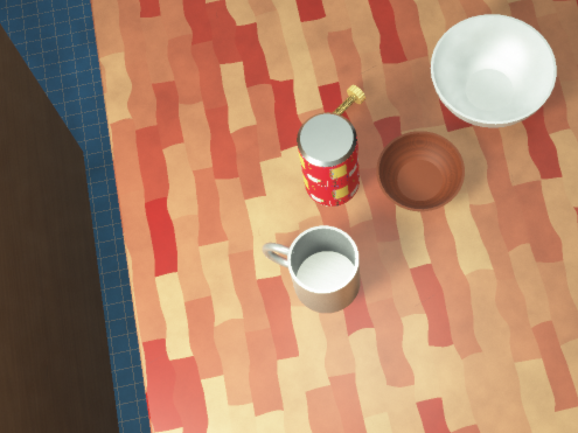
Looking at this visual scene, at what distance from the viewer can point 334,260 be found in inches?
46.65

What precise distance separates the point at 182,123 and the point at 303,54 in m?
0.175

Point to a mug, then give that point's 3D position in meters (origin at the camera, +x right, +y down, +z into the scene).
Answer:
(320,267), at (0.037, 0.059, 1.183)

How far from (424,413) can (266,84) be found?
453 mm

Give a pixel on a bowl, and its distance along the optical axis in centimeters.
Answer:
(493, 70), 125.8 centimeters

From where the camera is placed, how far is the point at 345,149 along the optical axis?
3.628 ft

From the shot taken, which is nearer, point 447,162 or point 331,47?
point 447,162

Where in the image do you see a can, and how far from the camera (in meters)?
(329, 159), 1.103 meters

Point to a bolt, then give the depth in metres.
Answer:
(350, 99), 1.247 metres

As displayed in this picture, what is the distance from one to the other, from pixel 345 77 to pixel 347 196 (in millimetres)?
171

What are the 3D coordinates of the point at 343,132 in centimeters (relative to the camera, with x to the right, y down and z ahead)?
(6.0, -9.2, 111.4)

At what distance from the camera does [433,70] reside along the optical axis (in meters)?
1.212

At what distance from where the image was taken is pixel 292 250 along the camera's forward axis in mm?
1118

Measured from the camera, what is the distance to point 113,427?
2021 millimetres

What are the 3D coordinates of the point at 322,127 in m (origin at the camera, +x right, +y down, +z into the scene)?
(0.037, -0.097, 1.118)

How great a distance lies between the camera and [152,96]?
1.291m

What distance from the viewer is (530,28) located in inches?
47.84

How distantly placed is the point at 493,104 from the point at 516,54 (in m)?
0.070

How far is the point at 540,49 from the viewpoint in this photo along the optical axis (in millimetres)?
1220
